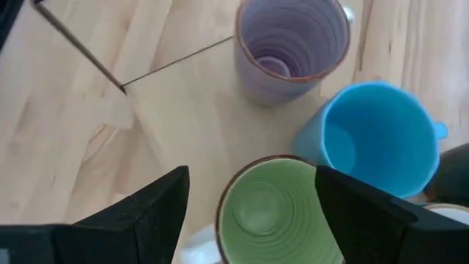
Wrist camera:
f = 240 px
[request] To swap the blue mug at (374, 139) and the ribbed purple mug at (294, 48), which way should someone at the camera slide the blue mug at (374, 139), left or right?
[reply] Left
[request] Pick the item nearer the photo's left edge: the blue mug at (374, 139) or the ribbed purple mug at (294, 48)?
[reply] The ribbed purple mug
[request] If you crop this photo a little at a time from the bottom edge, which of the blue mug at (374, 139) or the ribbed purple mug at (294, 48) gets cut off first?
[reply] The blue mug
[request] Scanning the photo from top to bottom, do you reach the green mug at (275, 213) before the ribbed purple mug at (294, 48)?
[reply] No
